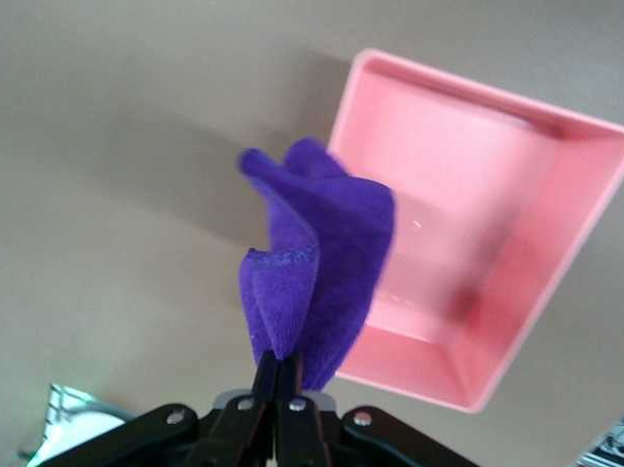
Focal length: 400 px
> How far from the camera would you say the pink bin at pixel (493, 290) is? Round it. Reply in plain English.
The range from the camera to the pink bin at pixel (493, 290) is 19 inches.
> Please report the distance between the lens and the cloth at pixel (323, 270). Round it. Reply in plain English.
From where the picture was taken, the cloth at pixel (323, 270) is about 7 inches away.
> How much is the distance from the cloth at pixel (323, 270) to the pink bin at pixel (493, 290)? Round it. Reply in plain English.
The distance of the cloth at pixel (323, 270) from the pink bin at pixel (493, 290) is about 14 inches.
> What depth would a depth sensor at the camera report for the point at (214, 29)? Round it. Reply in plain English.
The point at (214, 29) lies at roughly 16 inches from the camera.
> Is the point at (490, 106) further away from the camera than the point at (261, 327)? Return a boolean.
true
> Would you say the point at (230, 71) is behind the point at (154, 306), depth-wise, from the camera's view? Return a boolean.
false
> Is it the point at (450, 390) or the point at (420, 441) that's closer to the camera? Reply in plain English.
The point at (450, 390) and the point at (420, 441) differ in depth, and the closer of them is the point at (420, 441).
